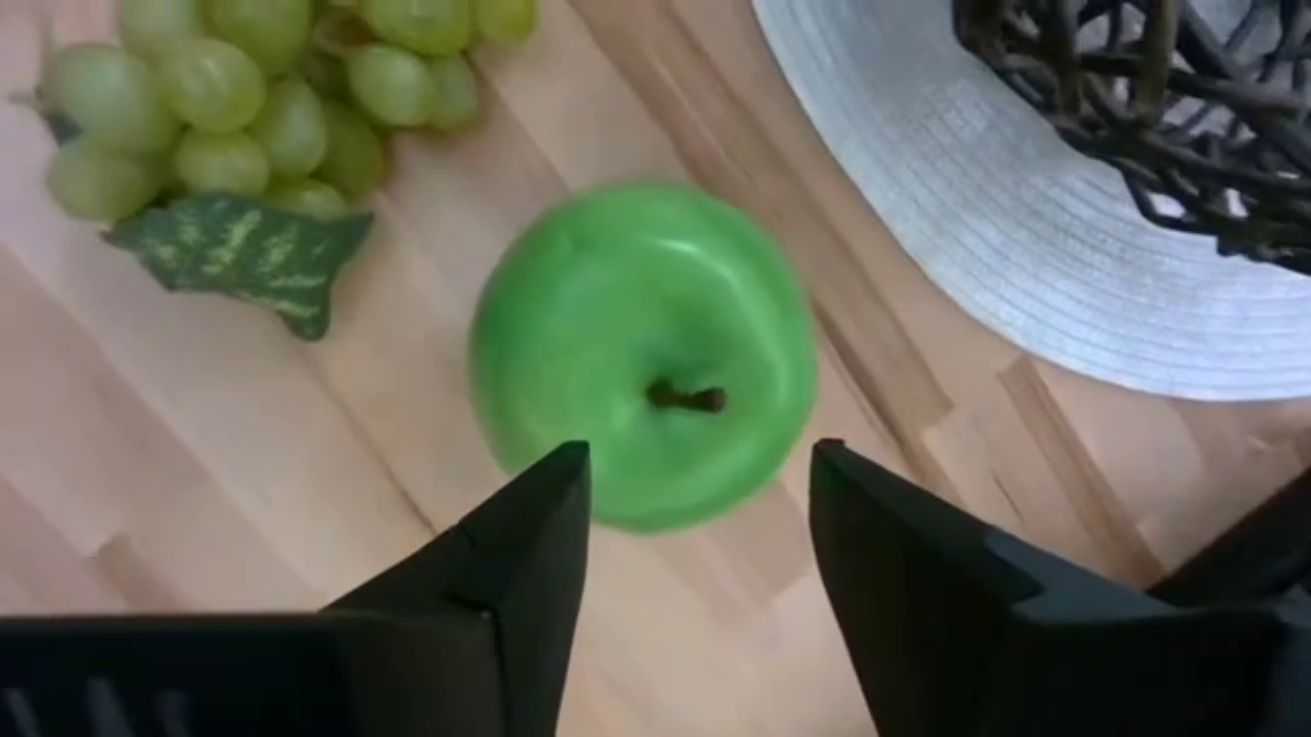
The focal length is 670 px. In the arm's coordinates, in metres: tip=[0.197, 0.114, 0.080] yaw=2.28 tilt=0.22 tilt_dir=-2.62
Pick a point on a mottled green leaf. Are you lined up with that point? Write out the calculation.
Mottled green leaf: at (216, 244)
Going straight down, the gripper lands at: (698, 432)
Error right in the picture ≈ -0.105 m
Error up in the picture ≈ 0.039 m
Picture right, in the arm's axes = (cos(yaw), sin(yaw)) = (cos(2.28), sin(2.28)) = (-0.651, 0.759)
Picture up, in the arm's axes = (-sin(yaw), cos(yaw)) = (-0.759, -0.651)
Move = error right · picture right + error up · picture up = -0.105 · (-0.651, 0.759) + 0.039 · (-0.759, -0.651) = (0.039, -0.105) m
Goal = tip + move = (0.197, 0.114) + (0.039, -0.105) = (0.236, 0.009) m
Length of the move = √(0.039² + (-0.105)²) = 0.112 m
Lined up (within 0.02 m)? 0.112 ≥ 0.02, so no
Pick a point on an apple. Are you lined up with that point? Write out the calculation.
Apple: at (644, 347)
Going straight down, the gripper lands at: (698, 432)
Error right in the picture ≈ -0.011 m
Error up in the picture ≈ 0.018 m
Picture right, in the arm's axes = (cos(yaw), sin(yaw)) = (cos(2.28), sin(2.28)) = (-0.651, 0.759)
Picture up, in the arm's axes = (-sin(yaw), cos(yaw)) = (-0.759, -0.651)
Move = error right · picture right + error up · picture up = -0.011 · (-0.651, 0.759) + 0.018 · (-0.759, -0.651) = (-0.007, -0.020) m
Goal = tip + move = (0.197, 0.114) + (-0.007, -0.020) = (0.190, 0.094) m
Length of the move = √((-0.007)² + (-0.020)²) = 0.021 m
Lined up (within 0.02 m)? 0.021 ≥ 0.02, so no
